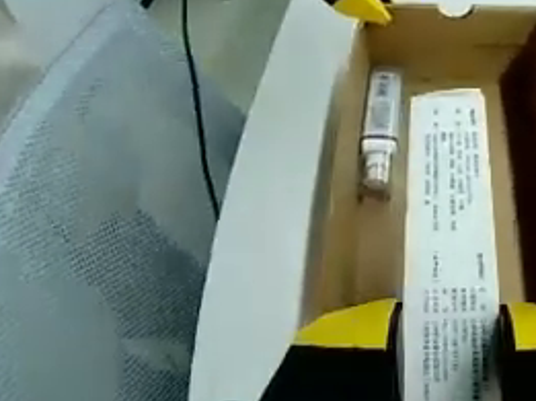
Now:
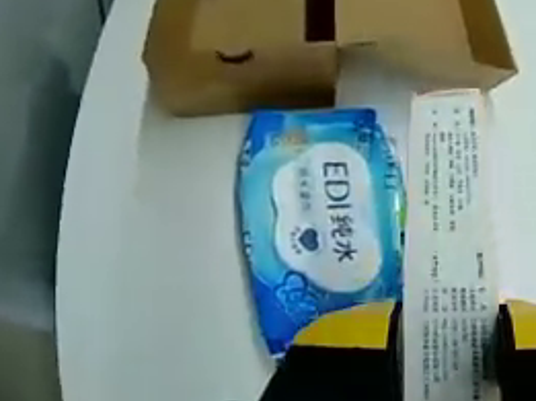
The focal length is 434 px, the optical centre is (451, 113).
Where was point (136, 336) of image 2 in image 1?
out of view
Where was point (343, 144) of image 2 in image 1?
out of view
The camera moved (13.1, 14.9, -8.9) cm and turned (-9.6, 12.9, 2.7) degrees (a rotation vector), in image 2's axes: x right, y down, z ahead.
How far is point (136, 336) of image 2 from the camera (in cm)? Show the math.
Same point in image 1: out of view, so can't triangulate
Depth ≈ 23.4 cm
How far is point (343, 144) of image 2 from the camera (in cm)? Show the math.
Same point in image 1: out of view, so can't triangulate
Depth ≈ 31.8 cm
